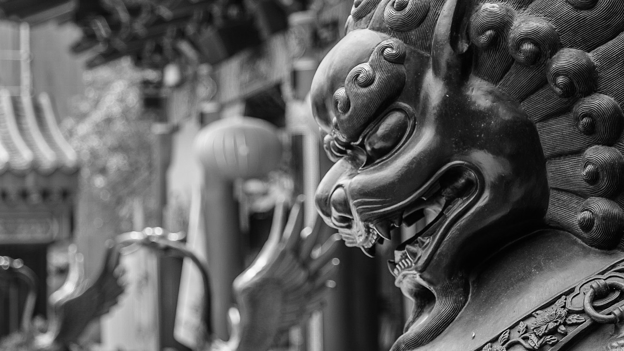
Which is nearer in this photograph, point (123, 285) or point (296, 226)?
point (296, 226)

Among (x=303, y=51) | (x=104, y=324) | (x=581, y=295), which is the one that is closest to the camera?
(x=581, y=295)

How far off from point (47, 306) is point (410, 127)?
7566 millimetres

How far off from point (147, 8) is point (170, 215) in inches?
101

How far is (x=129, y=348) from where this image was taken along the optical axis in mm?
12965

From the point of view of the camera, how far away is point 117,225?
13354mm

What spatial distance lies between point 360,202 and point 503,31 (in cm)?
21

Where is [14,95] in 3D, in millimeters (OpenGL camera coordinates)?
(-2879, 771, -10920)

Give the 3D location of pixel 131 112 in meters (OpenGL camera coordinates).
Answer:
(-1.97, 0.68, -12.28)

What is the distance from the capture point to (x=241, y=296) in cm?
456

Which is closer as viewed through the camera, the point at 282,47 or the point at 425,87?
the point at 425,87

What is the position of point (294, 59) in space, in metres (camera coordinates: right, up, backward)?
(-0.12, 0.77, -7.46)

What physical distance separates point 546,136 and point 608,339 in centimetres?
19

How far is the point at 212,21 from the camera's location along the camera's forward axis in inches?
354

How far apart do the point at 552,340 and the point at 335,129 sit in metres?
0.30

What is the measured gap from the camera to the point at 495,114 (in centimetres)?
103

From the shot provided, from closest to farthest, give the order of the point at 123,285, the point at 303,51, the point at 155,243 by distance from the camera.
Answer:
the point at 155,243 < the point at 123,285 < the point at 303,51

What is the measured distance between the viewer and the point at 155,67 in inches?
434

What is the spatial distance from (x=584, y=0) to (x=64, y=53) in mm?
16139

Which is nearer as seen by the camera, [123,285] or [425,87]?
[425,87]

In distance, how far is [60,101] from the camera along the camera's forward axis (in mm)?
16344

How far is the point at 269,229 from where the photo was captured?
12.1 m

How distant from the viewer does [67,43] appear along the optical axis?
654 inches
